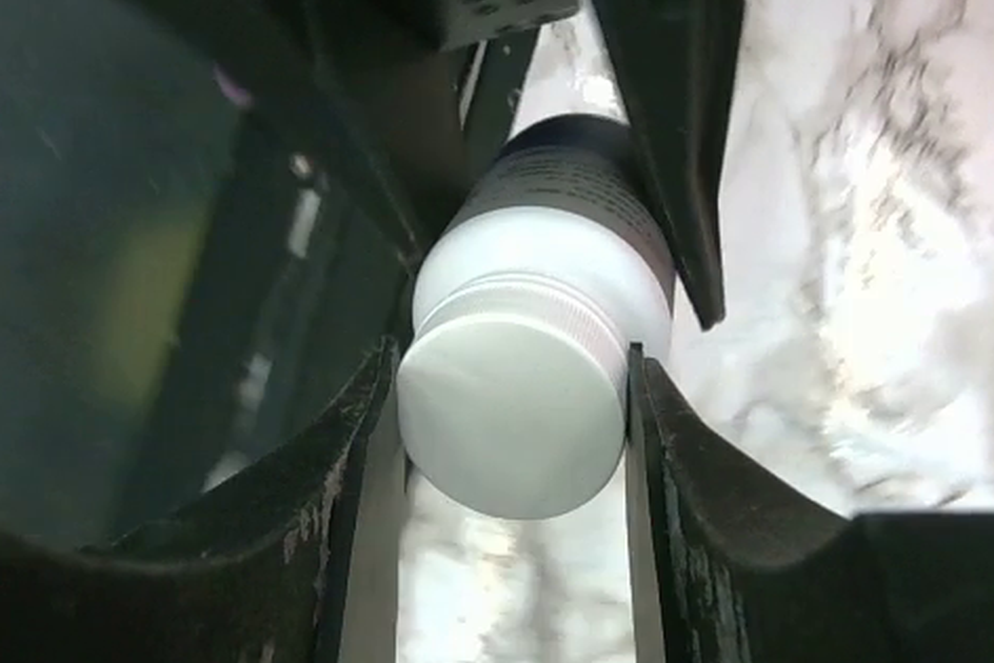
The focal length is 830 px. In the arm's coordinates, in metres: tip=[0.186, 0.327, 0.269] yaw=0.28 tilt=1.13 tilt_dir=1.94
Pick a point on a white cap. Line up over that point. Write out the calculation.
White cap: pixel (514, 422)
Going straight down, the gripper lands at: (521, 378)
Error right in the image ~ 0.002 m
Error up in the image ~ -0.009 m
Image right, in the arm's axes = (cos(yaw), sin(yaw)) = (cos(0.28), sin(0.28)) = (0.961, 0.276)
Image up, in the arm's axes = (-sin(yaw), cos(yaw)) = (-0.276, 0.961)
Move = error right * image right + error up * image up = 0.002 * (0.961, 0.276) + (-0.009) * (-0.276, 0.961) = (0.004, -0.008) m
New position = tip + move = (0.186, 0.327) + (0.004, -0.008) = (0.190, 0.319) m
Distance to move = sqrt(0.004**2 + (-0.008)**2) = 0.009 m
Already lined up (within 0.02 m)? 0.009 < 0.02, so yes
